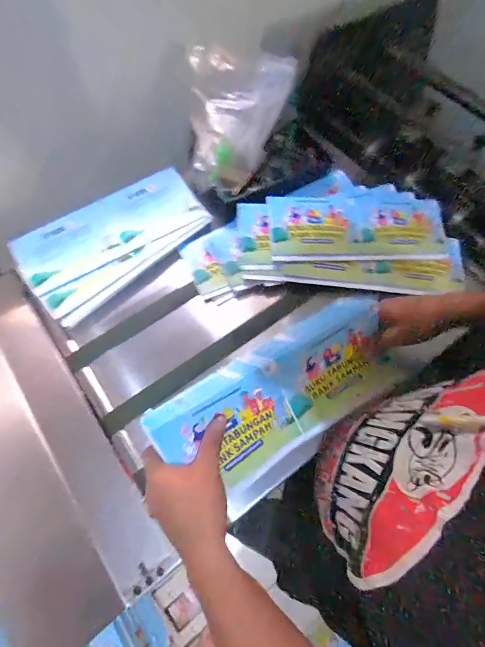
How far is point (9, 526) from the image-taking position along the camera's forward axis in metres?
0.424

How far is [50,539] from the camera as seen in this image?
446mm

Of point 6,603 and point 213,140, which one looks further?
point 213,140

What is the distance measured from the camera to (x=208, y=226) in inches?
23.81

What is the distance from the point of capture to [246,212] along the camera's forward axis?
59.0 cm

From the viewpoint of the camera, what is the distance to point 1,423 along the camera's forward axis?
18.00 inches

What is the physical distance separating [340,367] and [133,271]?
35.4 cm

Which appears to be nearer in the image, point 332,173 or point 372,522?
point 372,522

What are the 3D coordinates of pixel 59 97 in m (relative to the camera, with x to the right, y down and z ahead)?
(-0.350, -0.431, 0.650)

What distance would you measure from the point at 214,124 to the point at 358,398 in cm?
49.9

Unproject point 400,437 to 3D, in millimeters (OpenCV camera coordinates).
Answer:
(151, 111, 330)

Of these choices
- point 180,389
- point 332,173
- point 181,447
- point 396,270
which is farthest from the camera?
point 332,173

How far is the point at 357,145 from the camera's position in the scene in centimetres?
68.5

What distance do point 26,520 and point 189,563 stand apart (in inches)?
10.91

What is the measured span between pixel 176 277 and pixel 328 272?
25.4 cm

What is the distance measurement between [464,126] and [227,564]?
77.6 centimetres

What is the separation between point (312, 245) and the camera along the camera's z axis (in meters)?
0.575

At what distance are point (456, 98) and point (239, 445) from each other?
2.138 ft

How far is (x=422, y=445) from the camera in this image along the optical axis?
296 mm

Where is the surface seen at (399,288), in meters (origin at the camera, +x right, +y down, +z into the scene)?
(0.259, -0.057, 0.576)

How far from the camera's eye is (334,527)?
352 millimetres

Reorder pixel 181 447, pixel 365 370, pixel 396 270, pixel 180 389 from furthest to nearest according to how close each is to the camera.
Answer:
pixel 396 270 → pixel 180 389 → pixel 365 370 → pixel 181 447

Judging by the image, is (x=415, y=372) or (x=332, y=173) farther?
(x=332, y=173)
